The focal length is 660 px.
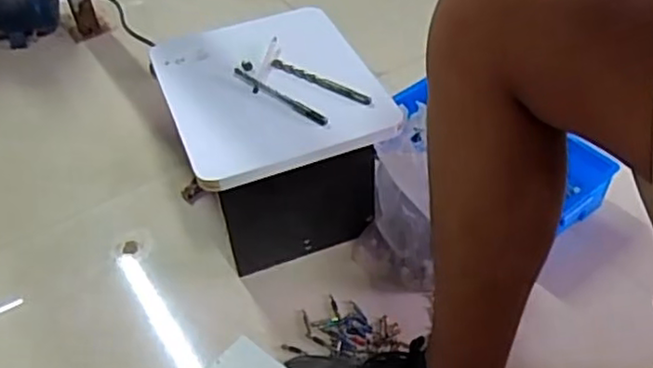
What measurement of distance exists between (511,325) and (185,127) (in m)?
0.434

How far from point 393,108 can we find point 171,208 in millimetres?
415

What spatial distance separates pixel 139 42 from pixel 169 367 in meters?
0.738

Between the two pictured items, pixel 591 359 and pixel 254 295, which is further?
pixel 254 295

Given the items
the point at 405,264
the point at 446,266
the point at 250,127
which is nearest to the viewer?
the point at 446,266

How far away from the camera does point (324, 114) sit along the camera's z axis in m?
0.807

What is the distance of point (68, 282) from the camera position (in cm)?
95.9

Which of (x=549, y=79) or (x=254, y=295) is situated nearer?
(x=549, y=79)

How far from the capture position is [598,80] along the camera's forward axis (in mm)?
490

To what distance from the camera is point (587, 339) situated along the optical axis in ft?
2.705

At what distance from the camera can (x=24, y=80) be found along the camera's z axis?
4.279 ft

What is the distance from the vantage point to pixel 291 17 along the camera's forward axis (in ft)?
3.121

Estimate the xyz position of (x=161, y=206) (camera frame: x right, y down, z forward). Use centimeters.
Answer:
(-25.8, 3.6, 104.3)

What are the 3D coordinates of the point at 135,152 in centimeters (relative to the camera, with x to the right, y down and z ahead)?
(-32.6, -5.3, 114.5)

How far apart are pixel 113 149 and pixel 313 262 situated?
43.6cm

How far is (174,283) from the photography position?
933 millimetres

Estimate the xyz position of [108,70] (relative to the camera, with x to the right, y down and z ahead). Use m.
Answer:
(-0.422, -0.218, 1.311)

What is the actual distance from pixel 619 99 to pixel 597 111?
0.061 ft

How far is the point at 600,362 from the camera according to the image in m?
0.799

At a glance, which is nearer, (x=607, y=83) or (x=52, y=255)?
(x=607, y=83)

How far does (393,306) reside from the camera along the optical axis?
2.900 feet

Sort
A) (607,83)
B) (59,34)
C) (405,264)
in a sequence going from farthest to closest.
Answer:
(59,34) → (405,264) → (607,83)

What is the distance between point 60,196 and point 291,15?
47.0 centimetres
